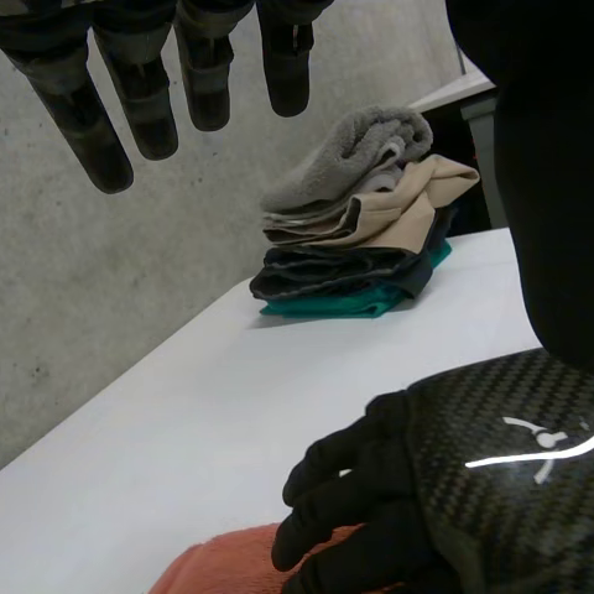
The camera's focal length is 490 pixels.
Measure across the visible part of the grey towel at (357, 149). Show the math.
Actual size ≈ 21.6 cm
Edge pixels: (264, 196), (422, 117)
Apparent size = √((422 - 264)² + (196 - 117)²) = 177 px
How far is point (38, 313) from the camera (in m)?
0.65
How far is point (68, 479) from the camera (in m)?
0.50
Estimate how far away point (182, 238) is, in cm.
86.7
